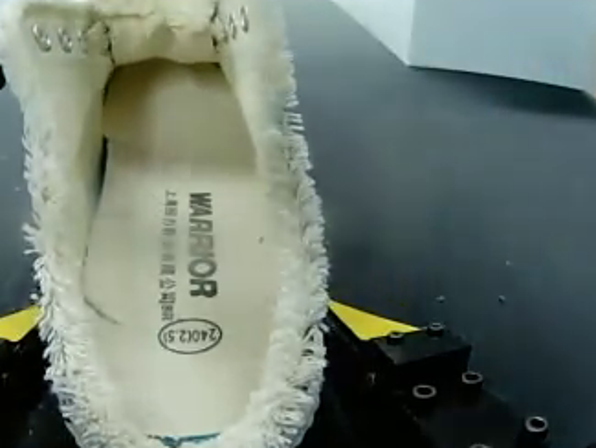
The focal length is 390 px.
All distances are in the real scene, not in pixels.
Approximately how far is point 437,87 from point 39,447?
1.170ft

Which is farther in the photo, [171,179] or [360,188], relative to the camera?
[360,188]

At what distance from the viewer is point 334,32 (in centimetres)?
40.7

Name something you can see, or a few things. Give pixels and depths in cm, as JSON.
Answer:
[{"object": "printed insole", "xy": [187, 243], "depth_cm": 12.2}]

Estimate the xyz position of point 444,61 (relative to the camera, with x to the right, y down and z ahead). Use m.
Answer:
(0.157, -0.153, 0.349)

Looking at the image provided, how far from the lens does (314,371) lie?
0.275 feet

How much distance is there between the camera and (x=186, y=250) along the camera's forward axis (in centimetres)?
12.0

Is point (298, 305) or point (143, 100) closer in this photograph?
point (298, 305)

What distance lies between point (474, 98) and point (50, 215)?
332mm

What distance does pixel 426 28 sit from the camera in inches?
12.78

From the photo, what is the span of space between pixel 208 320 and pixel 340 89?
0.757 ft

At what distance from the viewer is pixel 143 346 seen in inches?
3.82

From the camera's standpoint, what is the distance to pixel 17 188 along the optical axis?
0.165 meters

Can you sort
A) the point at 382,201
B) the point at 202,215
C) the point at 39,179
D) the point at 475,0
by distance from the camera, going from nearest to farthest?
the point at 39,179 < the point at 202,215 < the point at 382,201 < the point at 475,0

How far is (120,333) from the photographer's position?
0.097 m

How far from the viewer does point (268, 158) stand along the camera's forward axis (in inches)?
4.10

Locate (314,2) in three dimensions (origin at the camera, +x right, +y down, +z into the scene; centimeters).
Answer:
(4.2, -33.3, 53.0)
